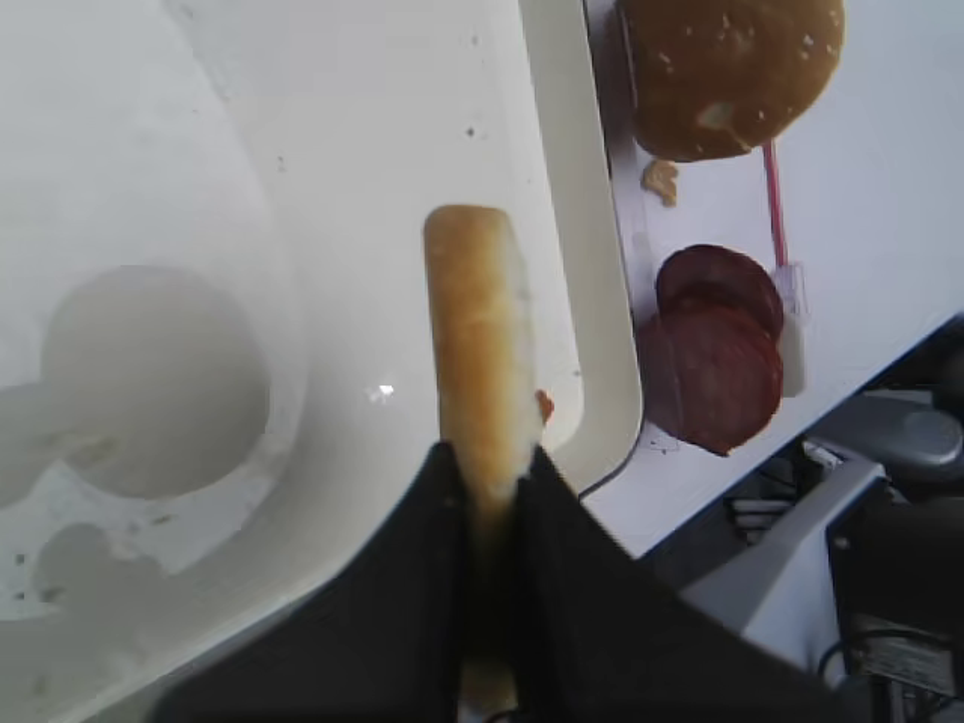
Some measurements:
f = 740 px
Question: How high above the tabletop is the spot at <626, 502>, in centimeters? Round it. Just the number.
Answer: 0

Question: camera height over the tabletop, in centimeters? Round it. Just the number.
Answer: 21

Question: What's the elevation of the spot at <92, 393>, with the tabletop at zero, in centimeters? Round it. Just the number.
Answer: 0

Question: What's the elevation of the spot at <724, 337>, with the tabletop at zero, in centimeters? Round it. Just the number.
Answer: 5

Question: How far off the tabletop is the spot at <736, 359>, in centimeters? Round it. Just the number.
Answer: 6

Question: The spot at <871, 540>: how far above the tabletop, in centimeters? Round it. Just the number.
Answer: 4

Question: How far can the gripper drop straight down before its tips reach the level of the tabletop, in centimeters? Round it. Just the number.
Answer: 12

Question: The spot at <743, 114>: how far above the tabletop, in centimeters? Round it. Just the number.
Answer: 7

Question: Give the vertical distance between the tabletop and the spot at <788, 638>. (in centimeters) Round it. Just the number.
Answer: 2

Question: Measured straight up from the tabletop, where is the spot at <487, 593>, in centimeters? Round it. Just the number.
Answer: 13

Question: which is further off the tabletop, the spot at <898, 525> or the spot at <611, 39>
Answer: spot at <898, 525>

